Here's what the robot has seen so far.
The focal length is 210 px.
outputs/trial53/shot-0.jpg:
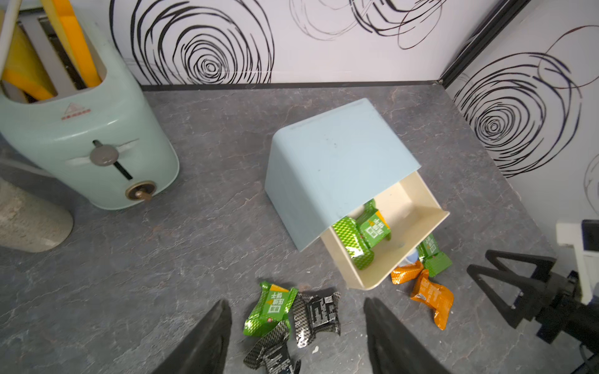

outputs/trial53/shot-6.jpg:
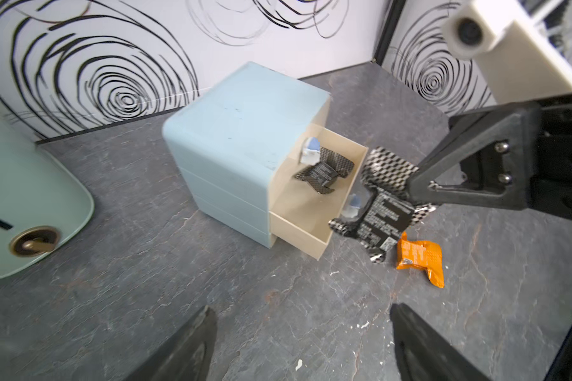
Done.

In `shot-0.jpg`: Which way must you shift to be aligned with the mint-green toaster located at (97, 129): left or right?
left
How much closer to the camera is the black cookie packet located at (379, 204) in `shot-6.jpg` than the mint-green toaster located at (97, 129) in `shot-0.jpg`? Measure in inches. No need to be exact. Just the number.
2
